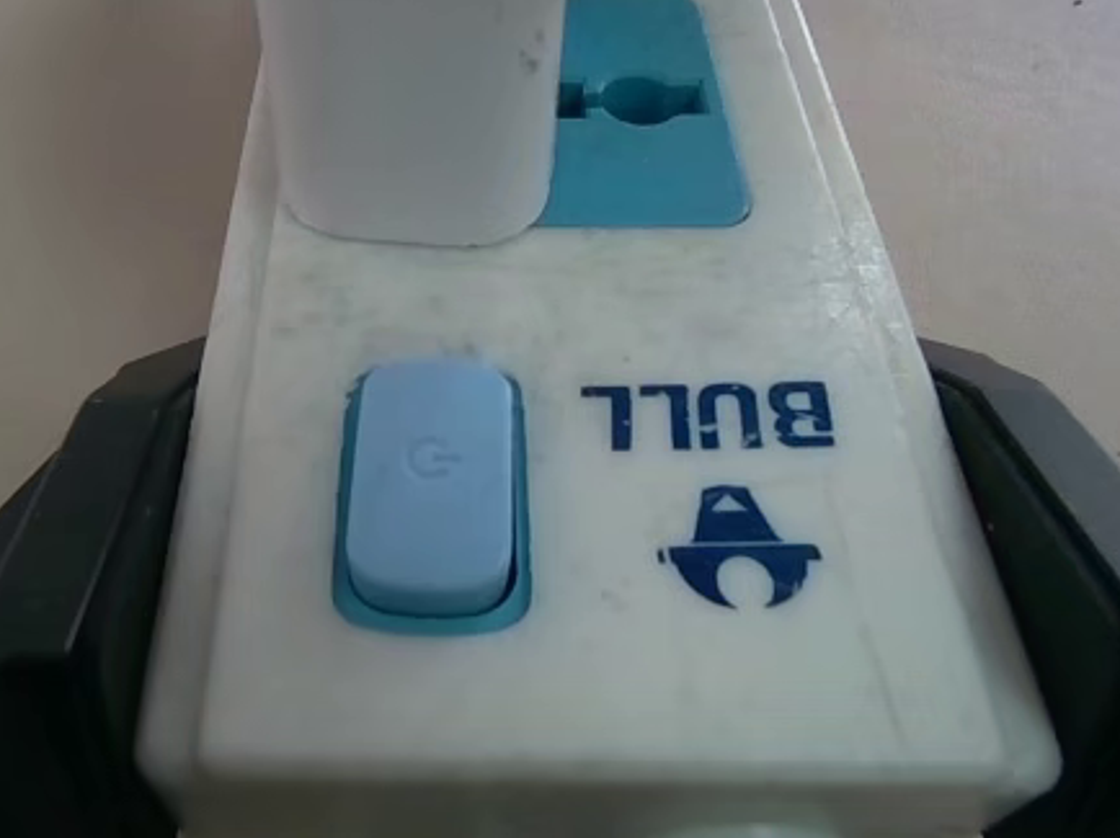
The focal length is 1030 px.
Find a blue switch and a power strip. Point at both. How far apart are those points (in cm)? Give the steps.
Blue switch: at (429, 498), depth: about 6.9 cm
Power strip: at (589, 522), depth: about 7.1 cm
Difference across the image: about 1.1 cm
Depth difference = 7.1 - 6.9 = 0.2 cm
Total distance = sqrt(difference across the image^2 + depth difference^2) = sqrt(1.1^2 + 0.2^2) = 1.1 cm
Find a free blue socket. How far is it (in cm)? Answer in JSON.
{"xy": [646, 112], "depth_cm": 10.3}
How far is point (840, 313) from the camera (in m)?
0.082
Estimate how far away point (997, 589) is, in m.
0.068
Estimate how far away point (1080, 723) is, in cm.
6.2
